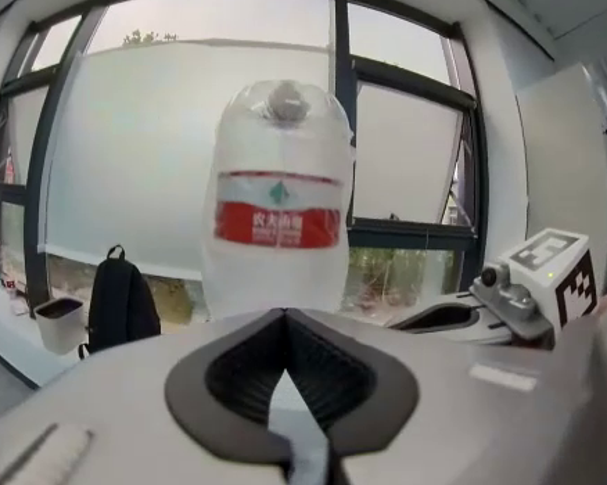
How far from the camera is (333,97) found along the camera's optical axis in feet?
0.917

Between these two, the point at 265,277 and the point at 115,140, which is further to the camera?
the point at 115,140

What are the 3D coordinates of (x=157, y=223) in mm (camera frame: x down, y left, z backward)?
(-73, 707, -878)

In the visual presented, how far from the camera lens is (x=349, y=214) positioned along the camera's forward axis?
35.71 inches

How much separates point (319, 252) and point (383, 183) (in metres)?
0.945

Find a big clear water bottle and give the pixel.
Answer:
(279, 203)

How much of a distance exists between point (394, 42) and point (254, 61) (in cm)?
92.0

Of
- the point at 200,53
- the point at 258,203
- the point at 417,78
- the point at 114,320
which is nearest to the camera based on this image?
the point at 258,203

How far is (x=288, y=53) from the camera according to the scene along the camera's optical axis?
828 millimetres

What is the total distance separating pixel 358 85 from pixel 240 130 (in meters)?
0.977

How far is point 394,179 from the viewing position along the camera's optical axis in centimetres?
109.5

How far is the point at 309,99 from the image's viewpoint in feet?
0.856

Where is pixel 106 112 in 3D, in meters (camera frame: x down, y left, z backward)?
(-0.673, 1.080, -0.718)

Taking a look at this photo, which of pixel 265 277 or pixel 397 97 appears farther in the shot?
pixel 397 97

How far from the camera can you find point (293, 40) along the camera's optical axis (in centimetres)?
81.8

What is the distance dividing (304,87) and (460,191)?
139.0cm

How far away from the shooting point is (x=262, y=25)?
0.776m

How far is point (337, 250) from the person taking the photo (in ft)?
1.090
